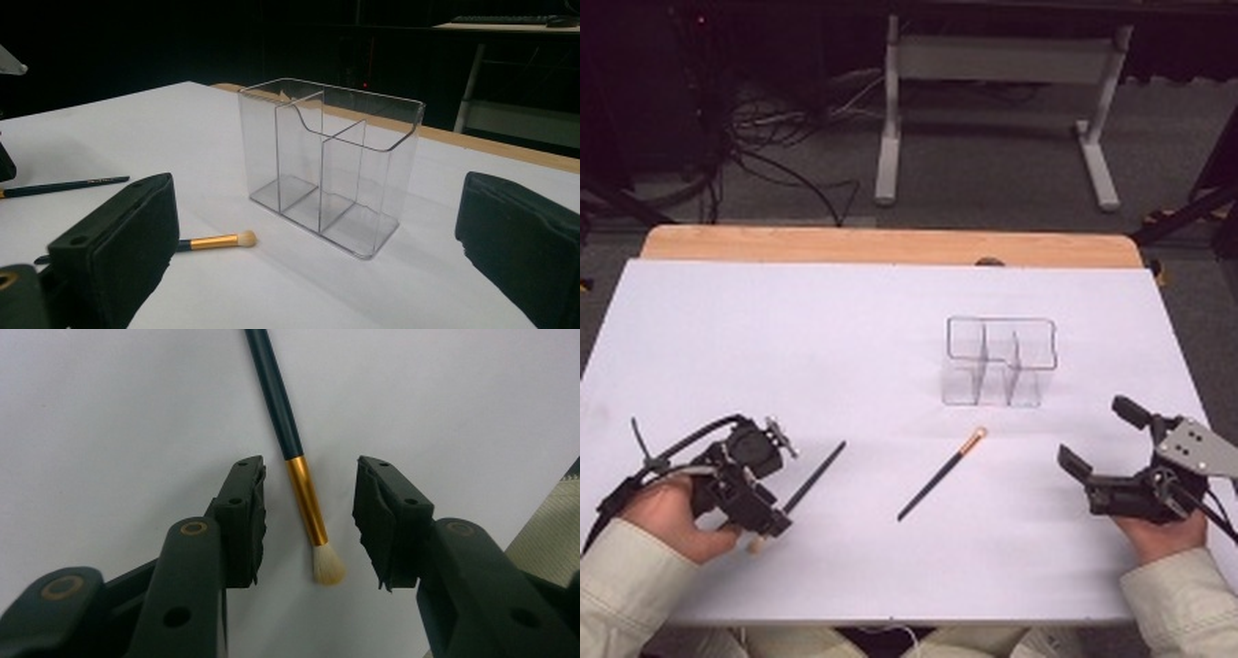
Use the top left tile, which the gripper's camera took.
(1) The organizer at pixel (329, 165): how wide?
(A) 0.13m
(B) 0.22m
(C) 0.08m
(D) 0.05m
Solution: A
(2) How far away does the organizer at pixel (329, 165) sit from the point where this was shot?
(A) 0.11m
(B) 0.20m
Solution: B
